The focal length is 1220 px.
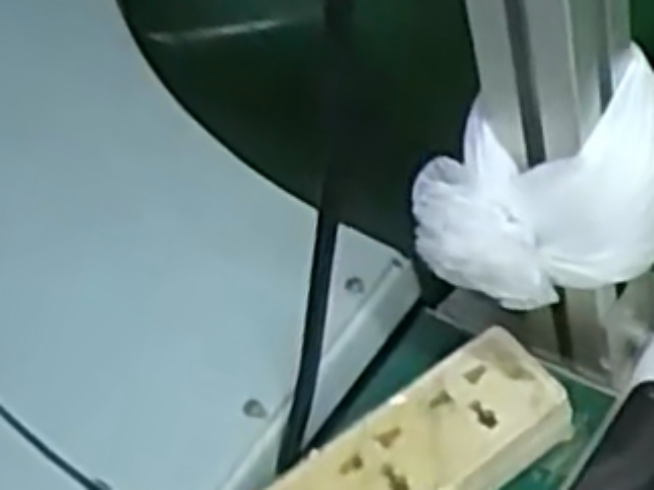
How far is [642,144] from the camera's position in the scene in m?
0.42

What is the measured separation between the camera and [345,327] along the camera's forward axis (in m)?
0.56

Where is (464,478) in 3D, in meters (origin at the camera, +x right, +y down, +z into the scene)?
(0.056, 0.094, 0.491)

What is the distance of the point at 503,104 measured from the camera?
0.43 m

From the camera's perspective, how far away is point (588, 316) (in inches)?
20.02

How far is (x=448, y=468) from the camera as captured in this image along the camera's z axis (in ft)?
1.64

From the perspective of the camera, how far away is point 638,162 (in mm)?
426

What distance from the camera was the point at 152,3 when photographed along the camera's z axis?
802 mm

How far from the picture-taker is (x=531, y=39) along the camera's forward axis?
38.6cm

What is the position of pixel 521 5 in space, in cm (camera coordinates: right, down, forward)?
(6.1, -7.6, 37.7)

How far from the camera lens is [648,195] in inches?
17.27
